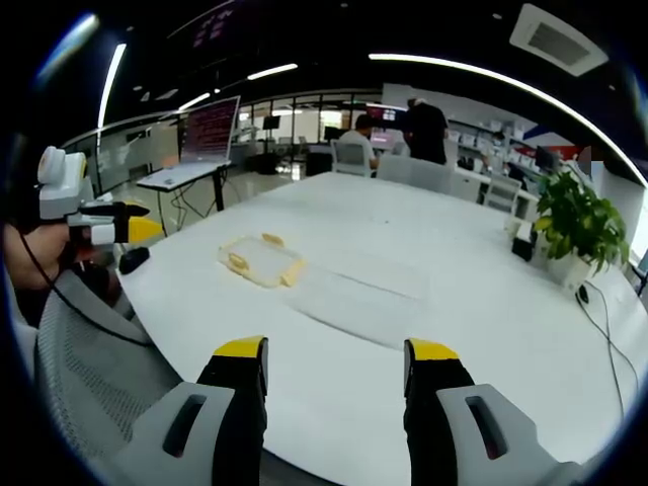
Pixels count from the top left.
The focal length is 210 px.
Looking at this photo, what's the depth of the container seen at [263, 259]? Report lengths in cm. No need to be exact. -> ~41 cm
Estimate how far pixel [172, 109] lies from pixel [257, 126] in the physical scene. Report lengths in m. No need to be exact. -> ~2.93 m
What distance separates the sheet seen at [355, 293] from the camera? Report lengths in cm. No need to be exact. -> ~35 cm
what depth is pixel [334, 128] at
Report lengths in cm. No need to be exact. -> ~485 cm
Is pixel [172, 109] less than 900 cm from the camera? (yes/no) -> yes
